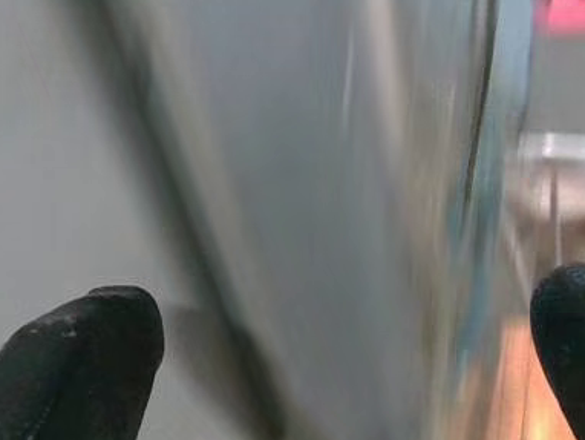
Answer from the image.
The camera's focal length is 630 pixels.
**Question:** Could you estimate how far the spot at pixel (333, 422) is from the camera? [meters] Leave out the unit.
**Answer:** 0.122

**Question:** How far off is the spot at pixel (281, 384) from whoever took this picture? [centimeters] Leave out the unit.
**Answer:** 11.7

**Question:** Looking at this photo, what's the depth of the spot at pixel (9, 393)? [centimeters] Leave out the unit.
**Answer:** 6.5

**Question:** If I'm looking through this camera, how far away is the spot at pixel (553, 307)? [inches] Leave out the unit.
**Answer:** 3.5

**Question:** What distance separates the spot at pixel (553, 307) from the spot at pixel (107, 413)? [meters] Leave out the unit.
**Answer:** 0.064

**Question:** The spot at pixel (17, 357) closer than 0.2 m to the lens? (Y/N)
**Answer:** Y

